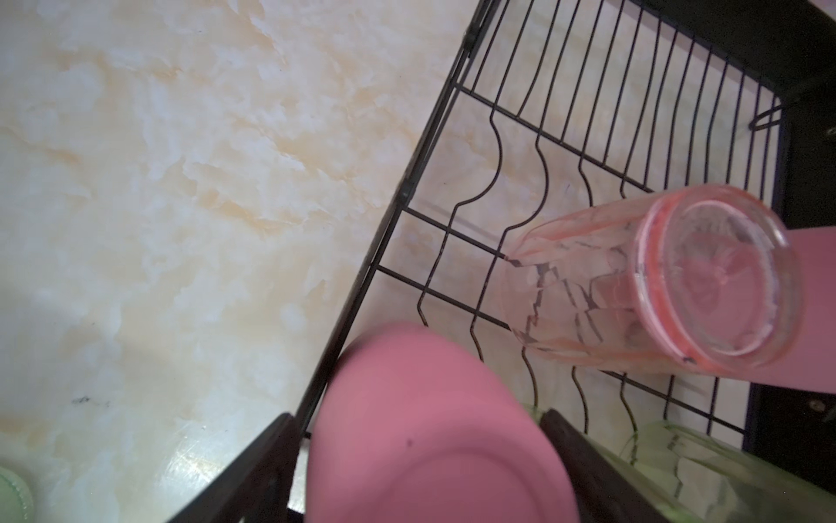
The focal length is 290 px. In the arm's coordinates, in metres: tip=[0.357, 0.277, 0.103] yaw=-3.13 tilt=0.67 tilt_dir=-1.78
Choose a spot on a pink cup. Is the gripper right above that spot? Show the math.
Pink cup: at (428, 447)
Going straight down, the gripper lands at: (412, 430)
Offset right in the image ≈ -0.004 m
Offset up in the image ≈ 0.009 m (as if seen from straight overhead; perspective puts the point's pixel below the landing spot)
Image right, in the arm's axes = (cos(yaw), sin(yaw)) = (cos(-3.13), sin(-3.13)) = (-1.000, -0.012)
Image up, in the arm's axes = (-sin(yaw), cos(yaw)) = (0.012, -1.000)
Move = offset right × image right + offset up × image up = -0.004 × (-1.000, -0.012) + 0.009 × (0.012, -1.000) = (0.004, -0.009) m
Goal = tip + move = (0.357, 0.277) + (0.004, -0.009) = (0.361, 0.268) m
Distance to move = √(0.004² + (-0.009)²) = 0.010 m
Lined up (within 0.02 m)? 0.010 < 0.02, so yes
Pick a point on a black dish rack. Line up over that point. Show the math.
Black dish rack: at (759, 75)
Going straight down, the gripper lands at: (412, 430)
Offset right in the image ≈ 0.315 m
Offset up in the image ≈ 0.227 m
Image right, in the arm's axes = (cos(yaw), sin(yaw)) = (cos(-3.13), sin(-3.13)) = (-1.000, -0.012)
Image up, in the arm's axes = (-sin(yaw), cos(yaw)) = (0.012, -1.000)
Move = offset right × image right + offset up × image up = 0.315 × (-1.000, -0.012) + 0.227 × (0.012, -1.000) = (-0.312, -0.231) m
Goal = tip + move = (0.357, 0.277) + (-0.312, -0.231) = (0.045, 0.046) m
Distance to move = √((-0.312)² + (-0.231)²) = 0.388 m
Lined up before the move (within 0.02 m)? 0.388 ≥ 0.02, so no
